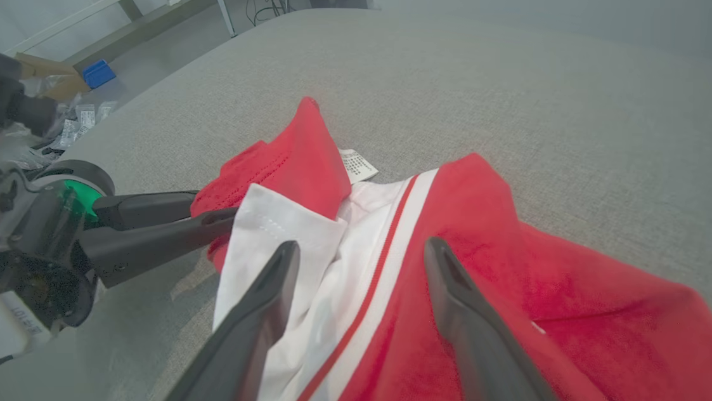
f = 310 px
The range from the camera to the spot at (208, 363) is 62 mm.
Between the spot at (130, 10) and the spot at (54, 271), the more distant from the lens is the spot at (130, 10).
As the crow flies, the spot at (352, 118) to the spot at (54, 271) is 201 mm.
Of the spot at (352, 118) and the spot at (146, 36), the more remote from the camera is the spot at (146, 36).
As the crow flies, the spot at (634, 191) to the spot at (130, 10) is 1848 mm.
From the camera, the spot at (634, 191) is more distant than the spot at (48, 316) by 40 mm.
